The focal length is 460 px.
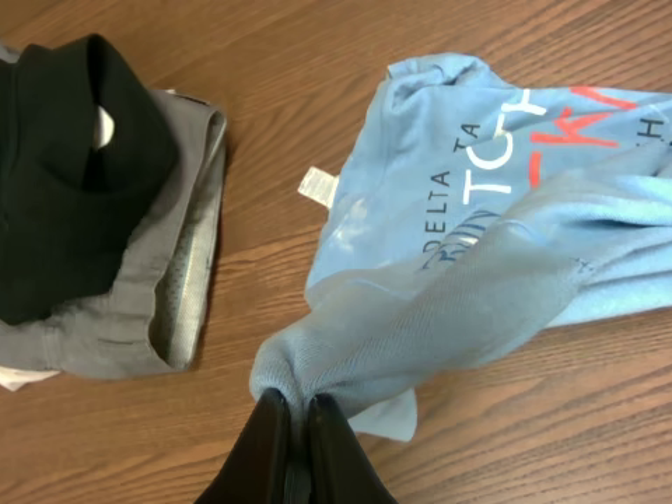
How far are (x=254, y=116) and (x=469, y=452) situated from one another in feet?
1.124

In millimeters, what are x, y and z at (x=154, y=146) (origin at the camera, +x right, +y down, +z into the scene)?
(-145, -85, 353)

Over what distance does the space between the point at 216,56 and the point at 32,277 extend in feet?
0.899

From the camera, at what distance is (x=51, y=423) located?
44.9 centimetres

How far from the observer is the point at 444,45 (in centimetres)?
39.2

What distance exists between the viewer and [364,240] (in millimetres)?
359

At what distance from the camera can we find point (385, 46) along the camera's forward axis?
40.6cm

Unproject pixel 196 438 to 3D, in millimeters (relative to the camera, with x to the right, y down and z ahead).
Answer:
(-127, 171, 405)

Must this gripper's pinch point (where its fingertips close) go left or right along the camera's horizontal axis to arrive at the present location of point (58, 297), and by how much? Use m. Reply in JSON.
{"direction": "left", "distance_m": 0.208}

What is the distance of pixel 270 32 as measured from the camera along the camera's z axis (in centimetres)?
43.9

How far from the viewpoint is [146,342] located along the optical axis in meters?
0.333

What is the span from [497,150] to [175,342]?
11.98 inches

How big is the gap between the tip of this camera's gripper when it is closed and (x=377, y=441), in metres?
0.297

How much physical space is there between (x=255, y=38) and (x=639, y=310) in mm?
393

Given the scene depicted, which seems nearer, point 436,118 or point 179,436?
point 436,118

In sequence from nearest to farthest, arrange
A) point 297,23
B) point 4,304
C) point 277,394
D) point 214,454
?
point 277,394
point 4,304
point 214,454
point 297,23

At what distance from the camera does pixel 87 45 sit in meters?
0.335

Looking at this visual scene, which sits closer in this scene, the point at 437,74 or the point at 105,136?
the point at 105,136

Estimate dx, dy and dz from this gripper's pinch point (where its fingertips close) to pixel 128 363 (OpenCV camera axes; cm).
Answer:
(-15.4, 5.3, 24.7)

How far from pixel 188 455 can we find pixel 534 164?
0.378 meters

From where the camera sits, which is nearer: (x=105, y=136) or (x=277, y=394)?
(x=277, y=394)

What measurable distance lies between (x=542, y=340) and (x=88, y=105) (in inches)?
15.13

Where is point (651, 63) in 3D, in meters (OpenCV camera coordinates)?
(0.230, -0.138, 0.349)

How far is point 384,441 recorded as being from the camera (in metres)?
0.364

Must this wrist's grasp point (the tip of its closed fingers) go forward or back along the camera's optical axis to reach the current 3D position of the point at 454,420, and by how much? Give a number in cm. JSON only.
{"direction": "forward", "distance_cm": 25.8}

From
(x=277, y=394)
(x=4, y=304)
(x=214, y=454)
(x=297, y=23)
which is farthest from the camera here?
(x=297, y=23)

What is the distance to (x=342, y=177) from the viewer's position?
0.384 metres
